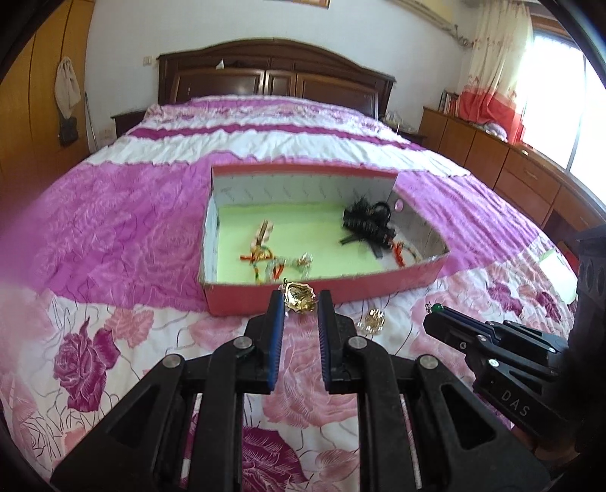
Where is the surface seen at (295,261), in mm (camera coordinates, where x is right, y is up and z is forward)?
(-4, -22, 261)

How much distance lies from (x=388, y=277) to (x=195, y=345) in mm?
187

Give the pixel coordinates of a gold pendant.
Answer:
[299,299]

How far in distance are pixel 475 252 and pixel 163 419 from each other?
47.4cm

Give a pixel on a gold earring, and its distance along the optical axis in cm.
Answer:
[373, 320], 21.4 cm

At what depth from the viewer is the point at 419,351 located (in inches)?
7.32

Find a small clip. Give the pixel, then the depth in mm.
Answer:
(264, 230), 298 mm

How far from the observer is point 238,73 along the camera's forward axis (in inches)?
55.65

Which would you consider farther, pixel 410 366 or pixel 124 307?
pixel 124 307

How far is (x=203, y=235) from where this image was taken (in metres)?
0.215

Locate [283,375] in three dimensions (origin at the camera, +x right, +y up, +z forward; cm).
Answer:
(-1.2, -10.8, 16.6)

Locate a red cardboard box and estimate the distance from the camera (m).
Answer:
[398,282], 0.227 m

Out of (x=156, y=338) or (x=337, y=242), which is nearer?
(x=156, y=338)

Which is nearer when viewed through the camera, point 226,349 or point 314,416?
point 226,349

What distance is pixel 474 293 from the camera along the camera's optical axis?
0.253 meters

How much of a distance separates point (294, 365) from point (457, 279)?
0.824 ft

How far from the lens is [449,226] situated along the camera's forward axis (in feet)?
1.322

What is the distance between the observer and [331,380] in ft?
0.201

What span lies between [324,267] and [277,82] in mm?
1788

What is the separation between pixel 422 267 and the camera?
0.221m

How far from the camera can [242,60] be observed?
54.73 inches

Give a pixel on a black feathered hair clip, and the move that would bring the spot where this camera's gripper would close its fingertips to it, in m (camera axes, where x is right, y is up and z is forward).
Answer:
(366,223), offset (0.089, 0.059, 0.169)

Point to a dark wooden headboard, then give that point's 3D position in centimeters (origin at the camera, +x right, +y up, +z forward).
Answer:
(277, 75), at (-17.0, 130.1, 148.0)
